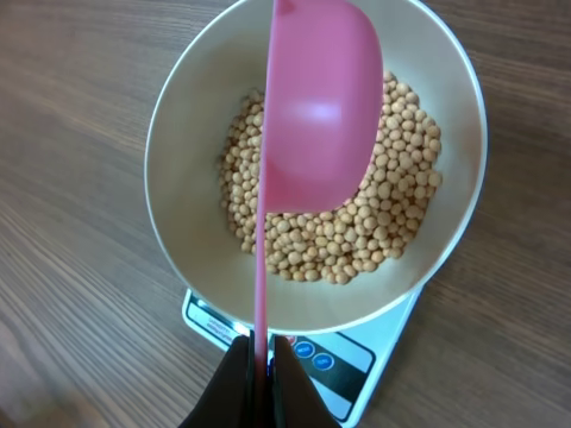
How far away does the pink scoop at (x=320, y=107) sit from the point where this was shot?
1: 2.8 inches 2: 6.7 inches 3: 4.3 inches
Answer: 3: 4.3 inches
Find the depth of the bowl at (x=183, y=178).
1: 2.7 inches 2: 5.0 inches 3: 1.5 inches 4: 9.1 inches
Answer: 4: 9.1 inches
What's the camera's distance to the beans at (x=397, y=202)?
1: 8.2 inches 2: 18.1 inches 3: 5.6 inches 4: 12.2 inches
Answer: 1: 8.2 inches
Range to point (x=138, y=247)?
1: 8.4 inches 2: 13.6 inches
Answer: 2: 13.6 inches
